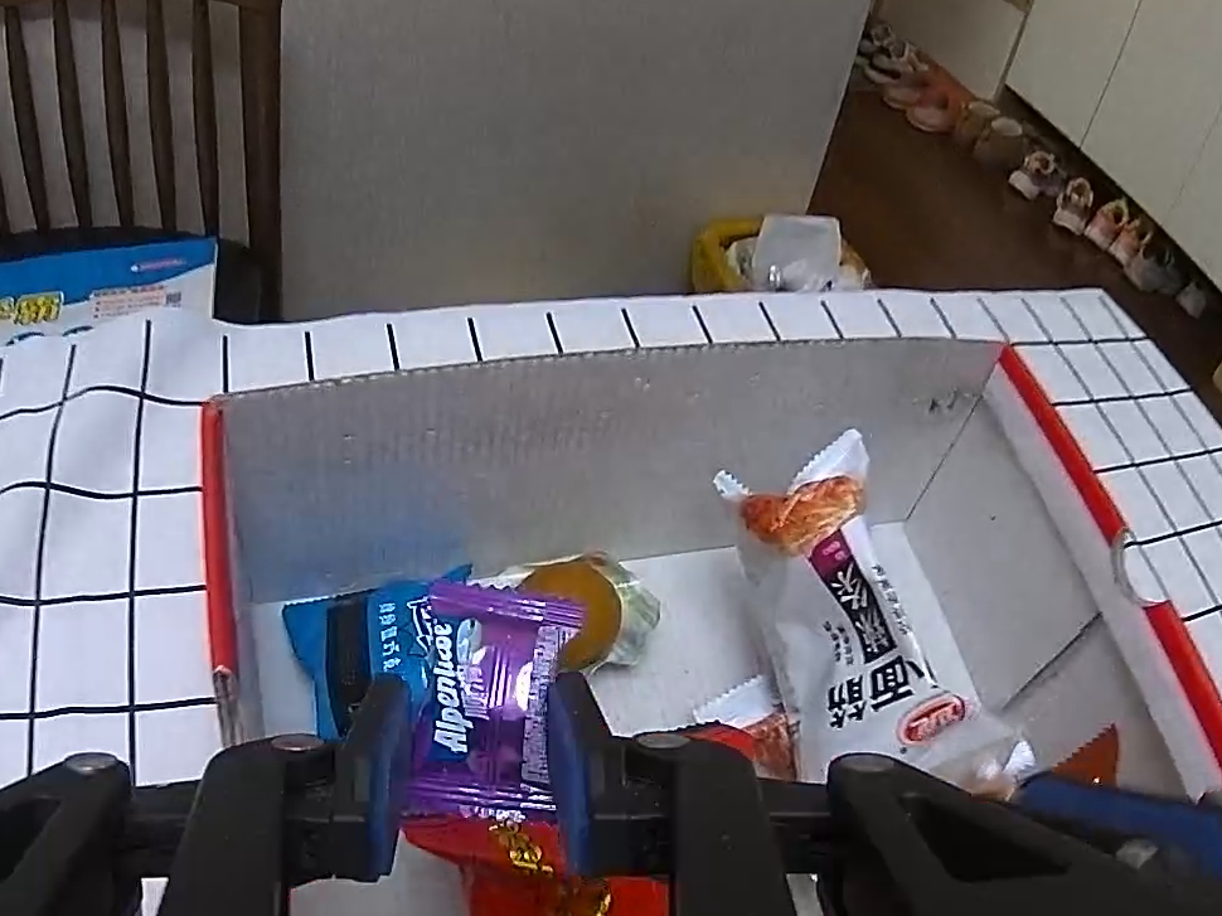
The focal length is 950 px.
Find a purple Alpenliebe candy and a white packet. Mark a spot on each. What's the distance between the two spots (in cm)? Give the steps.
Purple Alpenliebe candy: pixel (490, 641), depth ~ 15.4 cm
White packet: pixel (854, 675), depth ~ 25.3 cm
Gap in the image plane ~ 11.2 cm
Depth gap = 25.3 - 15.4 = 9.9 cm
Distance = sqrt(gap in the image plane**2 + depth gap**2) = sqrt(11.2**2 + 9.9**2) = 14.9 cm
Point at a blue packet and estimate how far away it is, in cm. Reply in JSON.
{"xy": [350, 641], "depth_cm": 29.2}
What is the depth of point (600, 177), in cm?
118.1
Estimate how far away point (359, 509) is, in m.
0.298
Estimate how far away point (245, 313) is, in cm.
91.6
